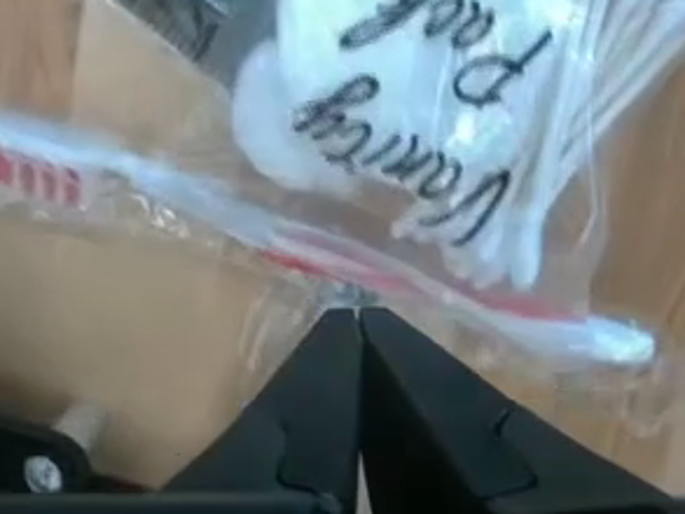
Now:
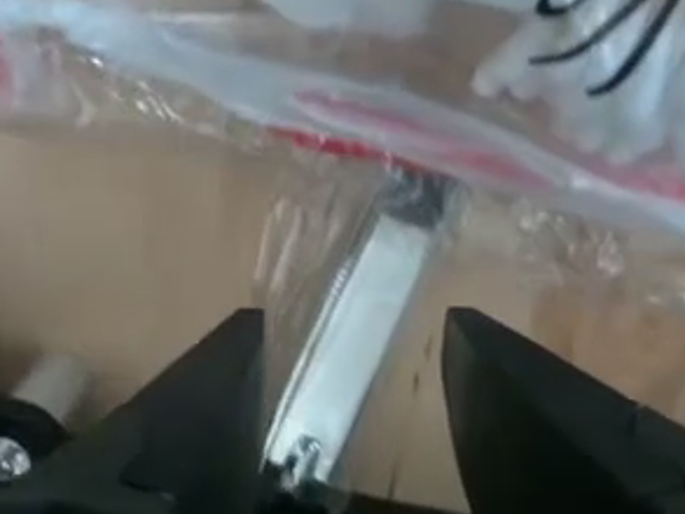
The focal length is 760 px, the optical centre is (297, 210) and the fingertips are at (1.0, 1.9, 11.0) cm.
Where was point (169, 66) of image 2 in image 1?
[193, 205]
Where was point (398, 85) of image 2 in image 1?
[340, 230]
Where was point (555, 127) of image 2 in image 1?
[443, 262]
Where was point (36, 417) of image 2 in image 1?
[68, 445]
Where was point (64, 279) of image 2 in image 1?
[98, 344]
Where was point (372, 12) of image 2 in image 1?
[325, 184]
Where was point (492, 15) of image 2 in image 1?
[397, 192]
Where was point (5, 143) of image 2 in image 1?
[70, 245]
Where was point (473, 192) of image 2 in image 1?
[392, 300]
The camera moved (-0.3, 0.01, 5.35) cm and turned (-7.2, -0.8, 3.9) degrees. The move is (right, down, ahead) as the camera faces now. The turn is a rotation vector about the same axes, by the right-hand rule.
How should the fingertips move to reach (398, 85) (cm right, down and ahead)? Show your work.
Same point in image 1: (340, 230)
Lens distortion: small
Without the rotation = (340, 230) rotated by (7.2, 0.8, -3.9) degrees = (349, 131)
Shift in x = 349 − 398 = -49 px
Pixels from centre = 349 − 297 = 52 px
Depth = (focal length × move right − pixels from centre × move ahead) / shift = (760 × (-0.3) − 52 × 5.35) / (-49) = (-228 − 278.2) / (-49) = -506.2 / (-49) = 10.3 cm
Right of the camera = (x − centre x) × depth / focal length = (398 − 297) × 10.3 / 760 = 1.4 cm
Down from the camera = (y − centre y) × depth / focal length = (85 − 210) × 10.3 / 760 = -1.7 cm
Offset = (right, down, depth) − fingertips = (1.4, -1.7, 10.3) − (1.0, 1.9, 11.0) = (0.4, -3.6, -0.7) cm
If I closed now, would that point be between the fingertips? no
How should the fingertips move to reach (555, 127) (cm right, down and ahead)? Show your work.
Same point in image 1: (443, 262)
Lens distortion: small
Without the rotation = (443, 262) rotated by (7.2, 0.8, -3.9) degrees = (454, 156)
Shift in x = 454 − 555 = -101 px
Pixels from centre = 454 − 297 = 157 px
Depth = (focal length × move right − pixels from centre × move ahead) / shift = (760 × (-0.3) − 157 × 5.35) / (-101) = (-228 − 839.95) / (-101) = -1067.95 / (-101) = 10.6 cm
Right of the camera = (x − centre x) × depth / focal length = (555 − 297) × 10.6 / 760 = 3.6 cm
Down from the camera = (y − centre y) × depth / focal length = (127 − 210) × 10.6 / 760 = -1.2 cm
Offset = (right, down, depth) − fingertips = (3.6, -1.2, 10.6) − (1.0, 1.9, 11.0) = (2.6, -3.1, -0.4) cm
If I closed now, would that point be between the fingertips? no
